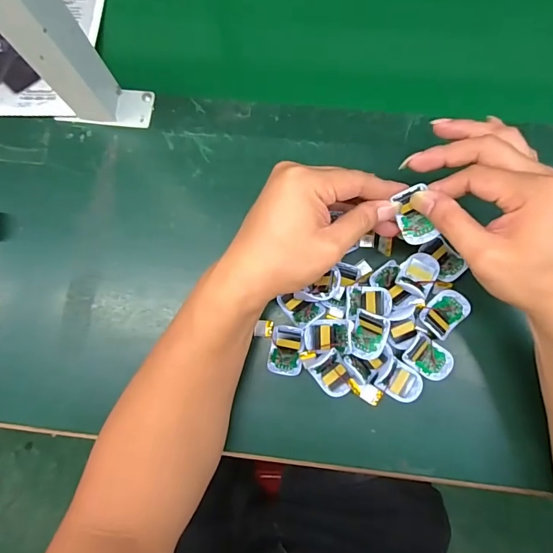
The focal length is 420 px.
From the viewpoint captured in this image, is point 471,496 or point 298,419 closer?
point 298,419

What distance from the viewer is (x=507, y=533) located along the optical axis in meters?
1.07

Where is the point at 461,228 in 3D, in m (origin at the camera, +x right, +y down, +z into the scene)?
(0.126, -0.033, 0.288)

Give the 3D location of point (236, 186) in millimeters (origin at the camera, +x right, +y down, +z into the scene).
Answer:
(-39, -88, 410)

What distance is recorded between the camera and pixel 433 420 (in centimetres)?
36.6

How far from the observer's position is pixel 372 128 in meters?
0.41

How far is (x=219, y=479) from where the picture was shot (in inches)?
21.57

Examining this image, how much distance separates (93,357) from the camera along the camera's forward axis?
39.0cm

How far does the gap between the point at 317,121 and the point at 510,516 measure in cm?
114.1

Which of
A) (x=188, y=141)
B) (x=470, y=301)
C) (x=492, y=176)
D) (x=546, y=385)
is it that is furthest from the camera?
(x=188, y=141)

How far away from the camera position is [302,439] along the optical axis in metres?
0.39

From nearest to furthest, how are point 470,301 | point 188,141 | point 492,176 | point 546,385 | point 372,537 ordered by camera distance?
point 492,176
point 546,385
point 470,301
point 188,141
point 372,537

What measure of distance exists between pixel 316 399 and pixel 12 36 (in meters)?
0.38

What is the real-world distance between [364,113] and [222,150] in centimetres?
14.4

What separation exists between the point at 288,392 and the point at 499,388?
18.6cm

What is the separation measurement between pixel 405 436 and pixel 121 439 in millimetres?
232

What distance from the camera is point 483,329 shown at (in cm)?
37.3

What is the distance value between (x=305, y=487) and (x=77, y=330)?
318mm

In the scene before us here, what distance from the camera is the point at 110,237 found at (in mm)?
404

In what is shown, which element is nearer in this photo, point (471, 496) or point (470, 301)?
point (470, 301)

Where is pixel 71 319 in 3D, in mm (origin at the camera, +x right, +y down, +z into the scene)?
(-192, 41, 397)

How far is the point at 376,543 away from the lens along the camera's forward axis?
45.7cm

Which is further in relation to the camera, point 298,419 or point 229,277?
point 298,419
